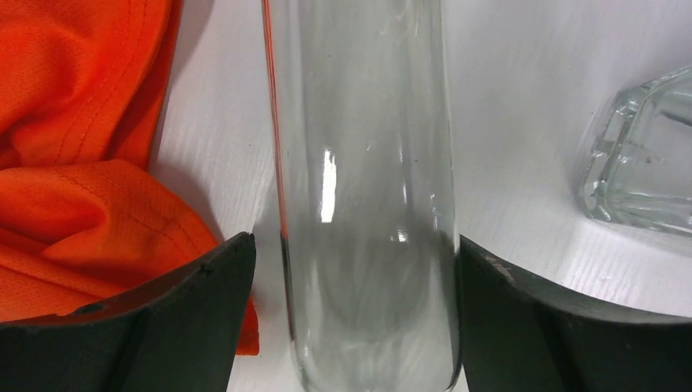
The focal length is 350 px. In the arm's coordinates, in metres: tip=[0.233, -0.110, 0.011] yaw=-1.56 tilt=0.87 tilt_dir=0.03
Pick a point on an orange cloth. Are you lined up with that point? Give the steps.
Orange cloth: at (99, 230)
Spot straight below the gripper: (347, 241)
Error right in the picture ≈ -0.089 m
Error up in the picture ≈ 0.007 m
Picture right, in the arm's axes = (cos(yaw), sin(yaw)) = (cos(-1.56), sin(-1.56)) = (0.011, -1.000)
Picture up, in the arm's axes = (-sin(yaw), cos(yaw)) = (1.000, 0.011)
Move = error right · picture right + error up · picture up = -0.089 · (0.011, -1.000) + 0.007 · (1.000, 0.011) = (0.006, 0.089) m
New position = tip + move = (0.233, -0.110) + (0.006, 0.089) = (0.239, -0.021) m
Length of the move = √(0.006² + 0.089²) = 0.089 m
Lined up (within 0.02 m)? 0.089 ≥ 0.02, so no
